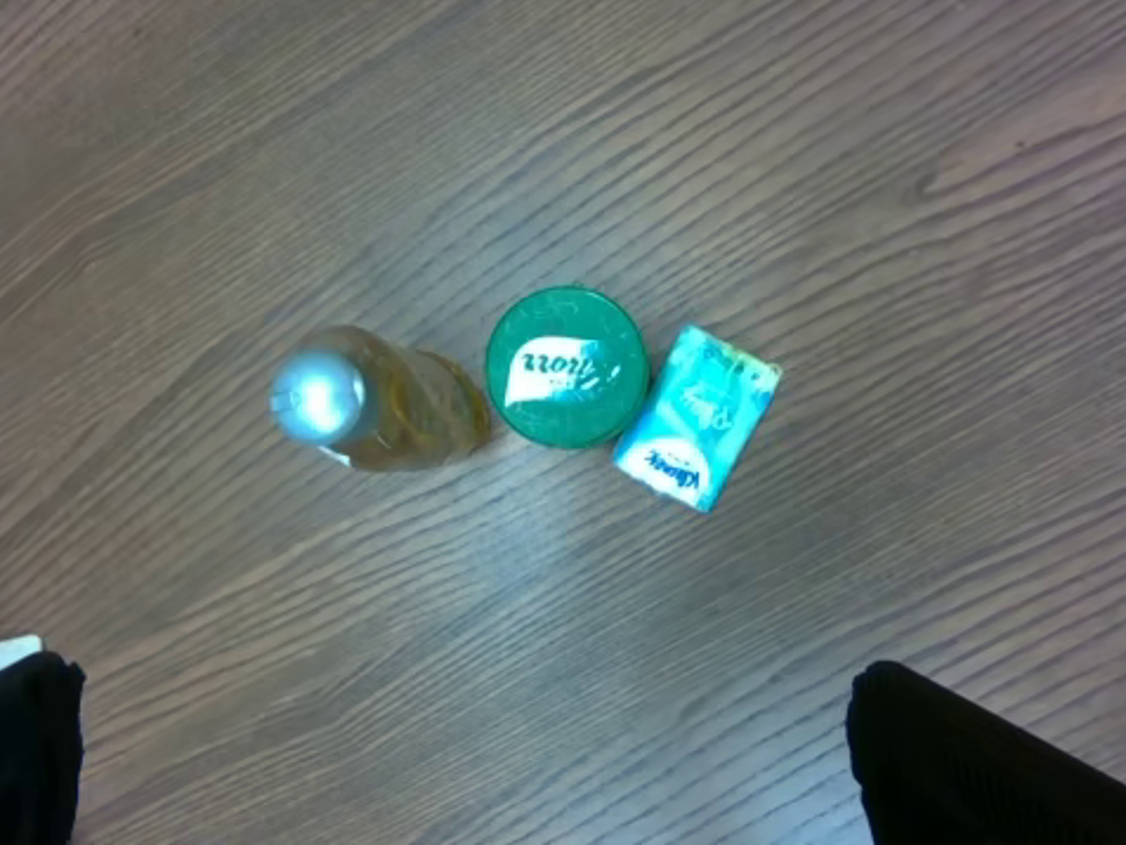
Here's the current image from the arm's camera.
Q1. Tell me how wide the green-lidded jar is. I need it in cm. Round it.
A1. ~6 centimeters

